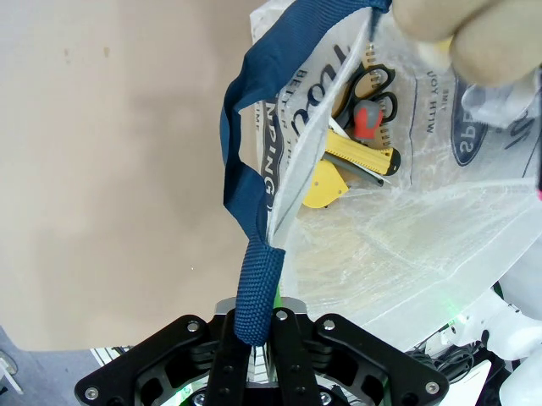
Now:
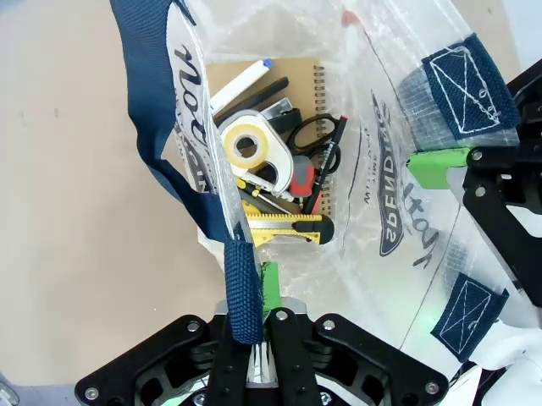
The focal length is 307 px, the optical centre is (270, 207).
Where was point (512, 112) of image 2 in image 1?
moved
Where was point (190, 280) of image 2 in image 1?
[232, 238]
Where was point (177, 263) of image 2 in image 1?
[221, 219]
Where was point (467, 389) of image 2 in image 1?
[475, 383]
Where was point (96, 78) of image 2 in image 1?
[155, 21]
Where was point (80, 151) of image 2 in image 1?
[130, 94]
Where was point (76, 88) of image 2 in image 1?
[131, 30]
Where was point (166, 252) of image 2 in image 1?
[211, 206]
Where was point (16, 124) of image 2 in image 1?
[59, 64]
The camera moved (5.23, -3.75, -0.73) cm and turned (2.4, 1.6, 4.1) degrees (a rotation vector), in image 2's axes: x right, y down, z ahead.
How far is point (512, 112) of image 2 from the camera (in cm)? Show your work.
In image 1: it moved, so can't triangulate
Depth by eye ≈ 7.8 cm
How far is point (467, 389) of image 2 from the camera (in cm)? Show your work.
In image 1: (475, 383)
Lens distortion: too large to triangulate
Depth by eye ≈ 78.7 cm
